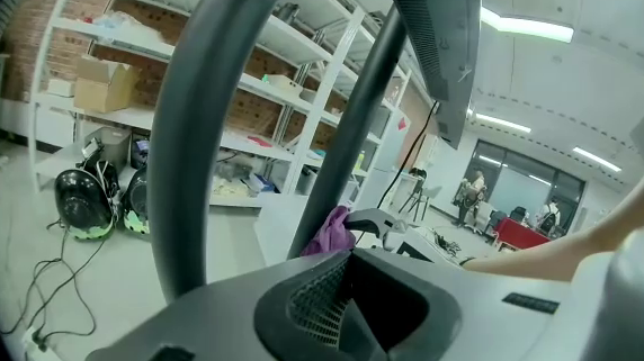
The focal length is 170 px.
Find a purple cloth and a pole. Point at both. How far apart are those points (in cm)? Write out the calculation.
Purple cloth: at (333, 236), depth ~ 23.4 cm
Pole: at (370, 87), depth ~ 23.7 cm
Offset in the image plane ~ 22.6 cm
Depth offset = 23.7 - 23.4 = 0.3 cm
Total distance = sqrt(offset in the image plane**2 + depth offset**2) = sqrt(22.6**2 + 0.3**2) = 22.6 cm
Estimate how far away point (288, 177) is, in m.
1.353
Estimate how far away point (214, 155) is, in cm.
10.3
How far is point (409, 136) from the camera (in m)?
3.664
